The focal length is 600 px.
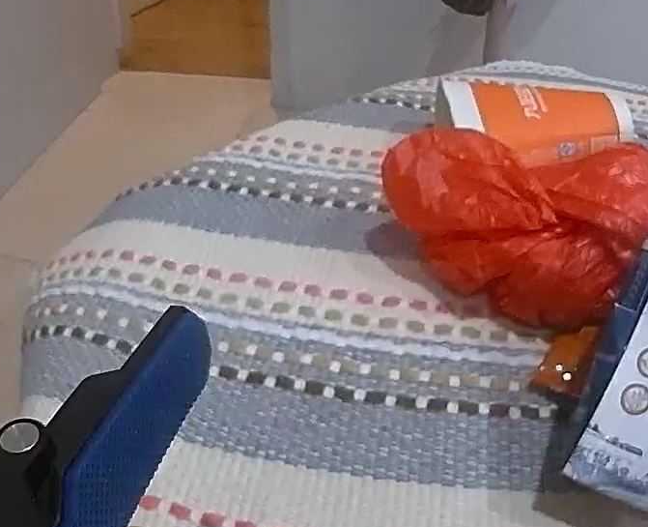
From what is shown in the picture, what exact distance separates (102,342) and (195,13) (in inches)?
116.30

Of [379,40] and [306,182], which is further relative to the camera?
[379,40]

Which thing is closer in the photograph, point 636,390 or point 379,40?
point 636,390

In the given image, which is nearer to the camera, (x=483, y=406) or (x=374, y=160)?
(x=483, y=406)

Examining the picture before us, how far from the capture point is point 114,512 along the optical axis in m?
0.081

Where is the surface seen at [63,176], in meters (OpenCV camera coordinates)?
(-0.830, -0.232, 1.734)

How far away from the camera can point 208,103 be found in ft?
6.793

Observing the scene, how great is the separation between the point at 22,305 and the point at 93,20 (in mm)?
1261

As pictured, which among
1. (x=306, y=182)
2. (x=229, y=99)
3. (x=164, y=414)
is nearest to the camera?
(x=164, y=414)

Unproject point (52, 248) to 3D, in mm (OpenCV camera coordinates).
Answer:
(-732, -8, 1482)

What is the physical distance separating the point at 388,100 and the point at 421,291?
0.199 meters

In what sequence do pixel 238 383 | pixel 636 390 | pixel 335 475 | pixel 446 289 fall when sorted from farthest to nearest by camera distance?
pixel 446 289 → pixel 238 383 → pixel 335 475 → pixel 636 390

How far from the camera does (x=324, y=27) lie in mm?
1809

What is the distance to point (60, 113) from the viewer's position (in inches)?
76.27

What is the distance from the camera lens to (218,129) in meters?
1.936

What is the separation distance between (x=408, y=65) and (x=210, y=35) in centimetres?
117.8

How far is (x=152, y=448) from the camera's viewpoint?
9.4cm

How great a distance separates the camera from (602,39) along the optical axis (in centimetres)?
162.2

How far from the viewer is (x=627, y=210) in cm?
23.7

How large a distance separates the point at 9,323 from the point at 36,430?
4.608 ft

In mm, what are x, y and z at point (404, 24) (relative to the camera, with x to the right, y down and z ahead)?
(238, -743, 1740)

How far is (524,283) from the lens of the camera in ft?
0.829

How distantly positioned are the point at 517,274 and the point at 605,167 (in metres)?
0.067
